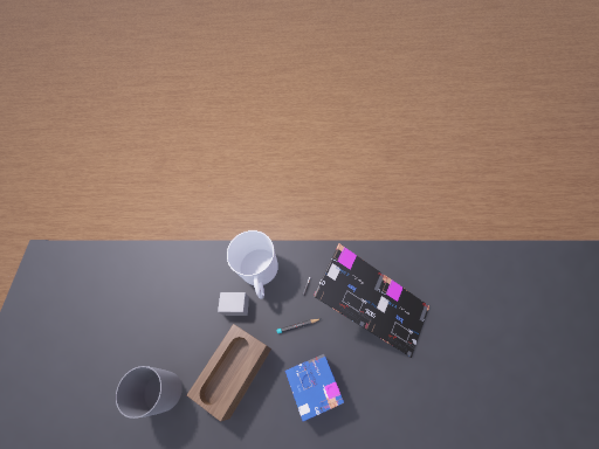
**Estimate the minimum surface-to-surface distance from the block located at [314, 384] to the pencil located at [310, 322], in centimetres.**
6.8 cm

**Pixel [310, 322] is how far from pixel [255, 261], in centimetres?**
18.8 cm

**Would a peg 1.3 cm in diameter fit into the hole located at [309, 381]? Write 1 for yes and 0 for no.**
1

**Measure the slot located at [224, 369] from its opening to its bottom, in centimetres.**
2.8 cm

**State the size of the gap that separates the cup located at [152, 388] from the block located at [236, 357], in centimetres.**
3.2 cm

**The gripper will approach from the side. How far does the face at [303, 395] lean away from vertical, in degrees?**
89 degrees

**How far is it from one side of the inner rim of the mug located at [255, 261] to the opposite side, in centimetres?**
9.6 cm

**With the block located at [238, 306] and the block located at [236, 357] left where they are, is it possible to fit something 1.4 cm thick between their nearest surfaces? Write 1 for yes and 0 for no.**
1

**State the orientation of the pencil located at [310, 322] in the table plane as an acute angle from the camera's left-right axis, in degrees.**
15 degrees

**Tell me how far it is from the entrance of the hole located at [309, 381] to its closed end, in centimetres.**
0.4 cm

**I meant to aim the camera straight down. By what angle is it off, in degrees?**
26 degrees

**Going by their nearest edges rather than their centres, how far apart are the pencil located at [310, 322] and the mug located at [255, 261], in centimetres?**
7.2 cm

